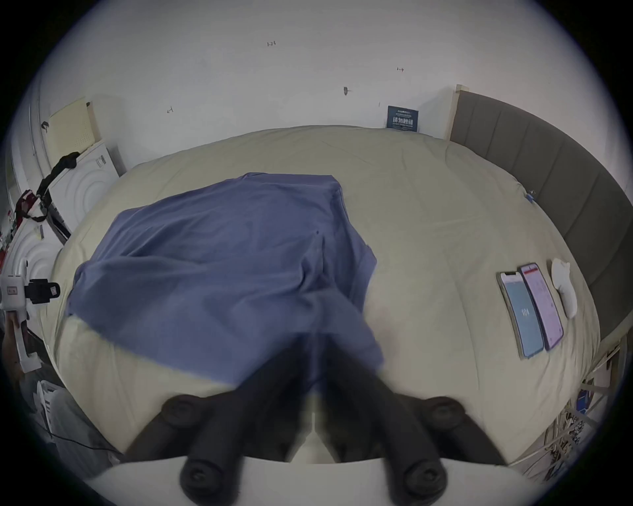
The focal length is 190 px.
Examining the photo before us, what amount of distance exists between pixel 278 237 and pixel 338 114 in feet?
2.844

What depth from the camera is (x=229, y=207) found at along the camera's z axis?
11.35 inches

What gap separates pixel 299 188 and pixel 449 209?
0.912 feet

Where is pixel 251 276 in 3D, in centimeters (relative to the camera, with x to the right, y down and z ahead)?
(-6.9, 2.5, 19.1)

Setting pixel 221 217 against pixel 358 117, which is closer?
pixel 221 217

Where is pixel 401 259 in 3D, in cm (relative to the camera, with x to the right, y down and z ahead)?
(11.0, 0.7, 22.7)

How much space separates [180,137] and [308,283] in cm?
122.2

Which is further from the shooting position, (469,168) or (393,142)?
(393,142)

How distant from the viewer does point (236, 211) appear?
28.0cm

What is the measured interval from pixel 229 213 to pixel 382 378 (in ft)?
0.998

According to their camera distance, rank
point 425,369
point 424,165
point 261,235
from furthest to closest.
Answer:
1. point 424,165
2. point 261,235
3. point 425,369

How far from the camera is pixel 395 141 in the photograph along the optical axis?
1.817ft

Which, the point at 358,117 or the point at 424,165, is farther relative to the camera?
the point at 358,117

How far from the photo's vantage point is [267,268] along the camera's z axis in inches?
7.79

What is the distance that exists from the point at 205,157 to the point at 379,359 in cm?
75.5

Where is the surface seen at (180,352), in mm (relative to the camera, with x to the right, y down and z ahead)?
(-136, 99, 137)

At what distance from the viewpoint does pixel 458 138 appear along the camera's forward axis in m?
0.630

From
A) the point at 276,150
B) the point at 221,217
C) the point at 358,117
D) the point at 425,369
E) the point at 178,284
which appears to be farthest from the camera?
the point at 358,117

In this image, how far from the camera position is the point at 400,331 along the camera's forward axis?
170 mm

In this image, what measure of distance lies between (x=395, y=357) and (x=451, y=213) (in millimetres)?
275

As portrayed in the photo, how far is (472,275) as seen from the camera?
203 millimetres

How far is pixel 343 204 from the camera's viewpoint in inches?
10.68

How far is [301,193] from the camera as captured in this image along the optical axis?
0.939ft
